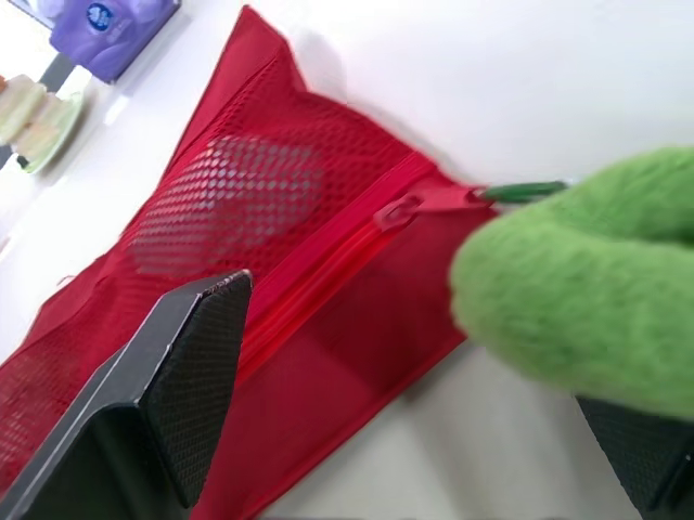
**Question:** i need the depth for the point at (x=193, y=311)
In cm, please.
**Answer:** 6.9 cm

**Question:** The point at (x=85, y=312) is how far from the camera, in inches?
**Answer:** 7.5 in

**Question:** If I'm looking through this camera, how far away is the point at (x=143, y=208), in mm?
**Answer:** 181 mm

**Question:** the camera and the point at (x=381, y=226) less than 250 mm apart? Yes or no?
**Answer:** Yes

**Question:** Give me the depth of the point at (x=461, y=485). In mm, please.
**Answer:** 89 mm

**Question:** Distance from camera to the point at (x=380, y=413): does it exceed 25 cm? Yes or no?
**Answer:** No

